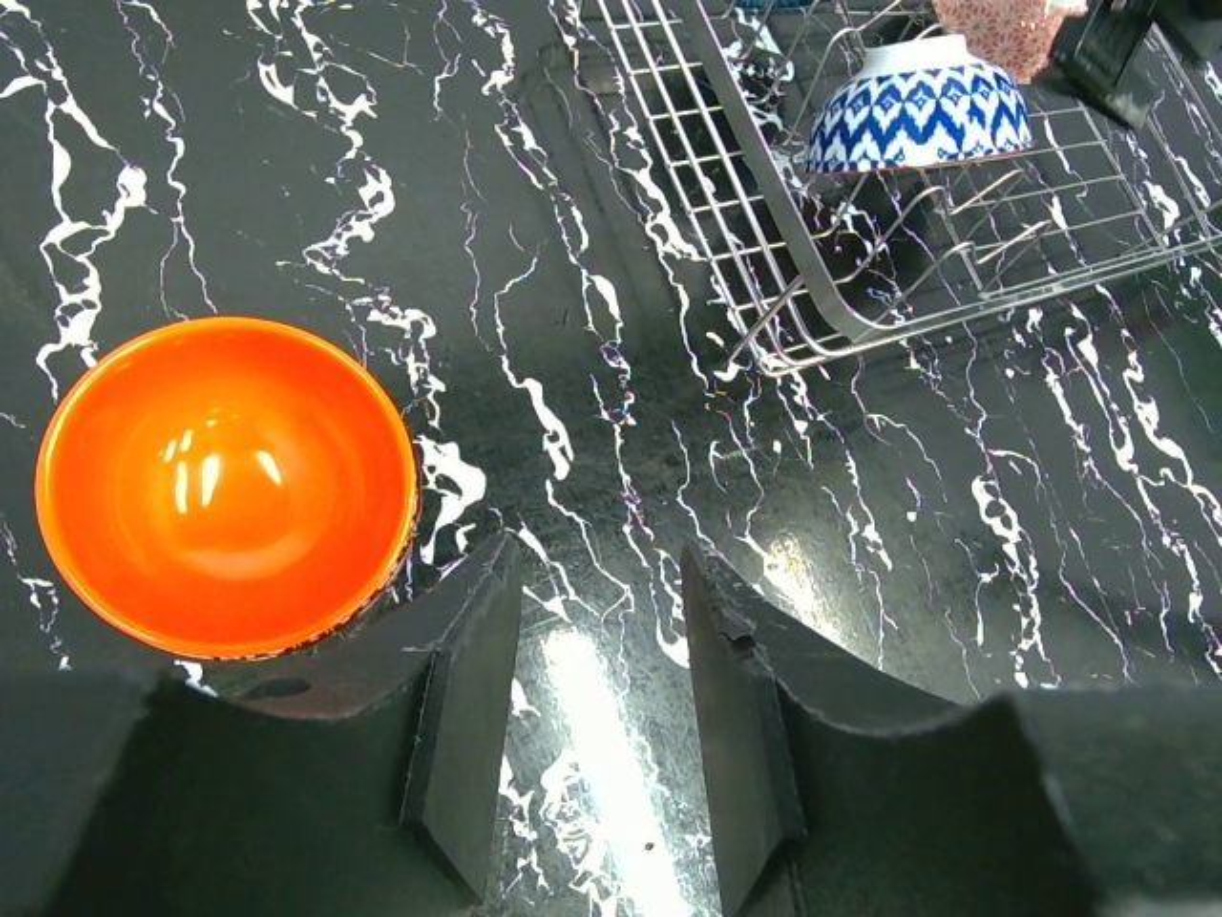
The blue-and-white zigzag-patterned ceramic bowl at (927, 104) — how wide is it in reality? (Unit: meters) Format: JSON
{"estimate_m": 0.094}
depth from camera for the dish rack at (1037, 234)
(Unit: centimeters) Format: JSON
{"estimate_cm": 52.3}
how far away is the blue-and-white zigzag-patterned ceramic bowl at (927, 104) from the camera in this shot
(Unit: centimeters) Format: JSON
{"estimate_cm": 35.0}
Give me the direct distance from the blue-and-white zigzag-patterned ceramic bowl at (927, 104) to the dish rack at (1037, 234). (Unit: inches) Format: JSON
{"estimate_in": 9.1}
